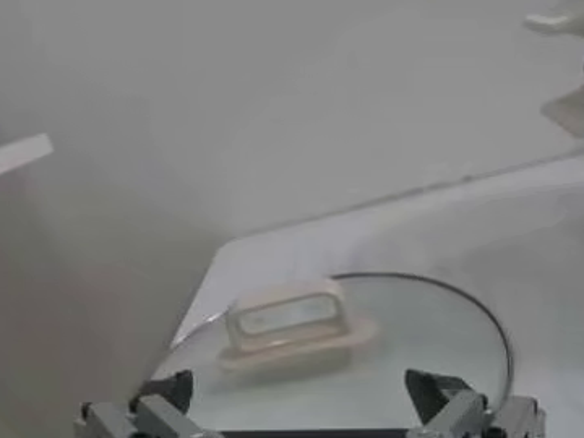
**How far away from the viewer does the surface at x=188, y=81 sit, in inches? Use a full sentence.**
Relative to the camera, the surface at x=188, y=81 sits at a depth of 26 in.

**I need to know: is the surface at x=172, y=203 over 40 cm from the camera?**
Yes.

